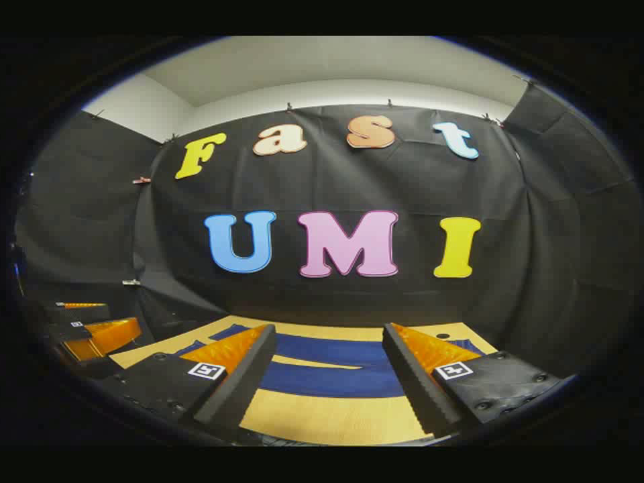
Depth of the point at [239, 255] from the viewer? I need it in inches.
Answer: 33 in
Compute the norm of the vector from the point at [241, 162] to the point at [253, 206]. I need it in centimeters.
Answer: 24 cm
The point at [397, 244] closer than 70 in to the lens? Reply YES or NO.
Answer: YES
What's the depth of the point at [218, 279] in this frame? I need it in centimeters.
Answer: 85 cm
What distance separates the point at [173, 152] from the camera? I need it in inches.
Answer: 34 in
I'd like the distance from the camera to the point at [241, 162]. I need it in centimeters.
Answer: 82 cm
